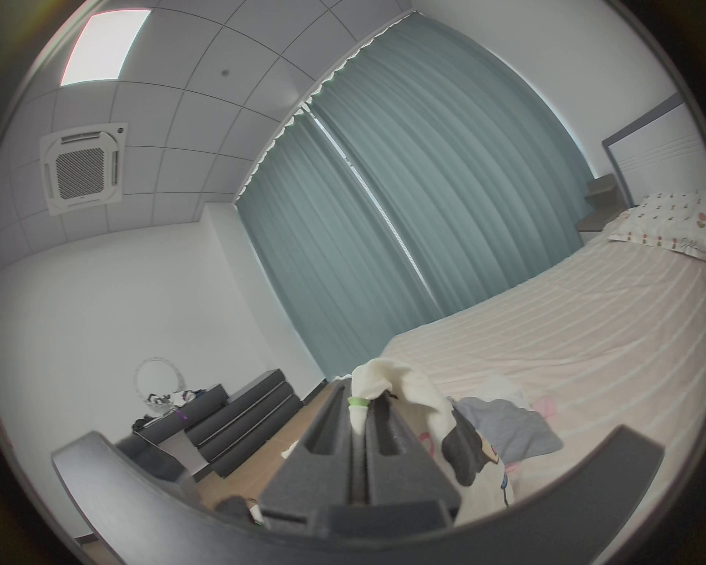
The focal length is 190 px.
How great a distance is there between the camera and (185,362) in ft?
4.938

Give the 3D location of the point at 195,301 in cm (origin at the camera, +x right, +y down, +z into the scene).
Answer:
(-189.4, 21.9, 187.7)

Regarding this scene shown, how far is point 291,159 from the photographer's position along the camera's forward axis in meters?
1.803

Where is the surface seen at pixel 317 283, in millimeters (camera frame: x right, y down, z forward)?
(-373, 2, 2012)

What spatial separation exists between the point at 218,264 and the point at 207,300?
19.22 inches

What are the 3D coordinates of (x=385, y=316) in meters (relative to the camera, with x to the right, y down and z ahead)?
(0.305, 0.303, 1.704)

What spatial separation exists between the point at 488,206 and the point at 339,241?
1.266 m

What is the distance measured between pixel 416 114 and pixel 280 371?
9.246 feet

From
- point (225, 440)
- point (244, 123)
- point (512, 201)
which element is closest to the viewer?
point (512, 201)

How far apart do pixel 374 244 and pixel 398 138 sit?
0.901m

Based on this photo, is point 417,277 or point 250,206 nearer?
point 417,277

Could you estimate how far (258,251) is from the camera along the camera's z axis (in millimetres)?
2388

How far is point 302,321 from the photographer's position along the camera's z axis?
2.259m

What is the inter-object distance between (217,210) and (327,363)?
2.533 meters

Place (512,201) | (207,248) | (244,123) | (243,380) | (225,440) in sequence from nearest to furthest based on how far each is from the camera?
(512,201) → (225,440) → (244,123) → (243,380) → (207,248)

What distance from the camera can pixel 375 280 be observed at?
5.476 feet

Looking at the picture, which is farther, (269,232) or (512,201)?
(269,232)

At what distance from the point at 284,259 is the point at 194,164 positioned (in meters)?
1.541

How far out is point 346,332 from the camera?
6.526 ft

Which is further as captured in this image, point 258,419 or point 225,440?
point 258,419

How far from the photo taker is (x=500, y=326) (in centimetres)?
70.3

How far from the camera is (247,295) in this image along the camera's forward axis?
2.082m

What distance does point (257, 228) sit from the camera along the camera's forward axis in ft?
7.570
